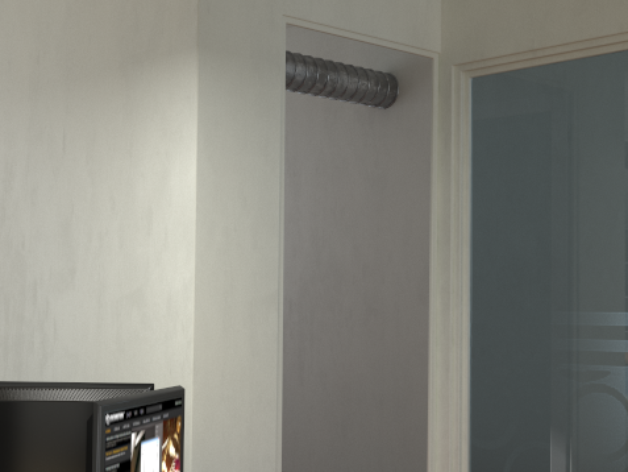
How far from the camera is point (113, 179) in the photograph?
587cm

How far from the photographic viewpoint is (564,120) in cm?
624

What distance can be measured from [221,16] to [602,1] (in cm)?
193

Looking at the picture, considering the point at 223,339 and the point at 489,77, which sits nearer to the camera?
the point at 223,339

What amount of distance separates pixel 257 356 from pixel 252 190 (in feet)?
2.63

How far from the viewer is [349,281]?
1107 centimetres

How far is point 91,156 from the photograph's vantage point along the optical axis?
602 cm

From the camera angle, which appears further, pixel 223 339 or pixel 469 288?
pixel 469 288

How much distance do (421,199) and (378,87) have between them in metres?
1.08

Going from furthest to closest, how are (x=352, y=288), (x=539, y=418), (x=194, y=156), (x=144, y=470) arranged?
1. (x=352, y=288)
2. (x=539, y=418)
3. (x=194, y=156)
4. (x=144, y=470)

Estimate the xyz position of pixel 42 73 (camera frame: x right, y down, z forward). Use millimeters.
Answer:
(-1514, -909, 6406)

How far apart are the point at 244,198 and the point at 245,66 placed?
639 millimetres

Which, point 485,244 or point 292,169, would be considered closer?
point 485,244

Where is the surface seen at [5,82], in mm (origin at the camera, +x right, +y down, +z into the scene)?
(-1800, -898, 6684)

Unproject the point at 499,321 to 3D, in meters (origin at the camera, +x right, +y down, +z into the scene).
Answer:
(0.99, 0.46, 6.44)

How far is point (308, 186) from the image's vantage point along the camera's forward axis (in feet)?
37.8

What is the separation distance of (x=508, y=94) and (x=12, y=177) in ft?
9.21

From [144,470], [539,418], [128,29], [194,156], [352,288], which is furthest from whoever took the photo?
[352,288]

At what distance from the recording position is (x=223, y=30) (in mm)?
5570

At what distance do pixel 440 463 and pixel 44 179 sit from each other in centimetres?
270

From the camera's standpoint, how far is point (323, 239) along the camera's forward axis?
11.3 metres

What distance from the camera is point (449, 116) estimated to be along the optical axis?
21.9 feet

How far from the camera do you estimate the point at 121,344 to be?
18.8 feet
